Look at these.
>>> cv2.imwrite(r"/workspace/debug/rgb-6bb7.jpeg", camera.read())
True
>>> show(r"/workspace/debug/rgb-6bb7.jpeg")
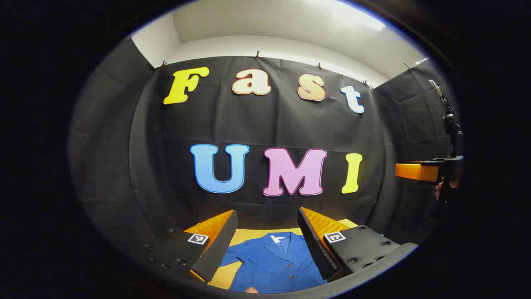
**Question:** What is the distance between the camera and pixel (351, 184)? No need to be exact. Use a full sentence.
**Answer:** From the look of it, pixel (351, 184) is 735 millimeters from the camera.

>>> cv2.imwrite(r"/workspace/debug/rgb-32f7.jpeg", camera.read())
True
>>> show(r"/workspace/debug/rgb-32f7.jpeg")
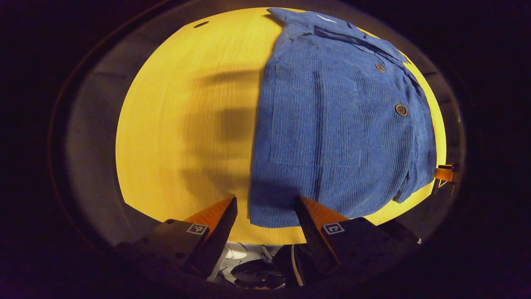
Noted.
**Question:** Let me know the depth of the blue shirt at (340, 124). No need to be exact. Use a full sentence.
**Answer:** The photo places the blue shirt at (340, 124) at a depth of 136 millimeters.

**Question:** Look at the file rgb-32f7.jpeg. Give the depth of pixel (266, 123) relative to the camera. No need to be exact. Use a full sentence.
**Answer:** The camera sees pixel (266, 123) at a depth of 140 millimeters.

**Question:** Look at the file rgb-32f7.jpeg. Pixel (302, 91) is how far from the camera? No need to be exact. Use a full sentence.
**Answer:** The estimated depth of pixel (302, 91) from the camera is 136 millimeters.

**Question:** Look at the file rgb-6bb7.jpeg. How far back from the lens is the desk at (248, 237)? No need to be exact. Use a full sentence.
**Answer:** Measured from the camera, the desk at (248, 237) is 702 millimeters away.

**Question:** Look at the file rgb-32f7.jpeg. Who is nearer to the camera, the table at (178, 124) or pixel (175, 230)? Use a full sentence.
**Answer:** Of pixel (175, 230) and the table at (178, 124), the one nearer the lens is pixel (175, 230).

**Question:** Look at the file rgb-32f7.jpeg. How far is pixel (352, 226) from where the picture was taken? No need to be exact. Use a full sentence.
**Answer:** Measured from the camera, pixel (352, 226) is 65 millimeters away.

